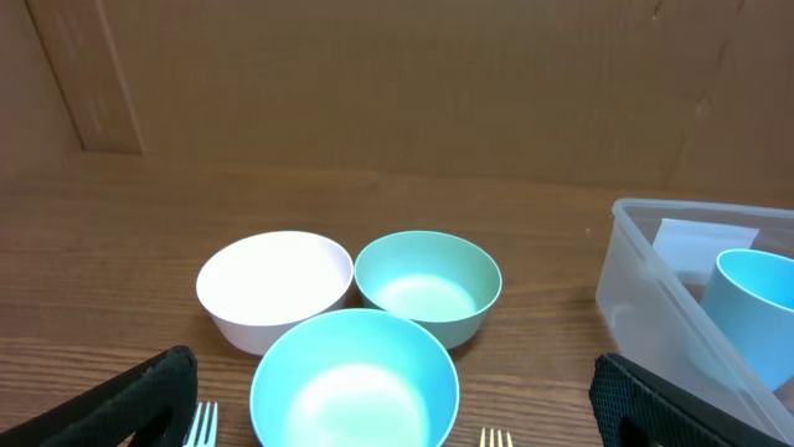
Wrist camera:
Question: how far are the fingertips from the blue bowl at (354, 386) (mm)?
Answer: 201

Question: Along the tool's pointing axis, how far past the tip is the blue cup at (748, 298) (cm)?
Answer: 13.9

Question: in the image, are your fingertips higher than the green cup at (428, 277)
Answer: no

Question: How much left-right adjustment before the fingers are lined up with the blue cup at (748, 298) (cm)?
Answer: right: 22.5

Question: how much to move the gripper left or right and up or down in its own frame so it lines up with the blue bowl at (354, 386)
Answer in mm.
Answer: left: 30; down: 151

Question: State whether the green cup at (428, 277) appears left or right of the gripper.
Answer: right

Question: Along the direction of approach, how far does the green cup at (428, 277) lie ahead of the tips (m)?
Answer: 0.254

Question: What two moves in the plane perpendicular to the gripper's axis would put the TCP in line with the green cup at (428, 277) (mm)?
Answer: right: 29; down: 143

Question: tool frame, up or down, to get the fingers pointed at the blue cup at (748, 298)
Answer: down

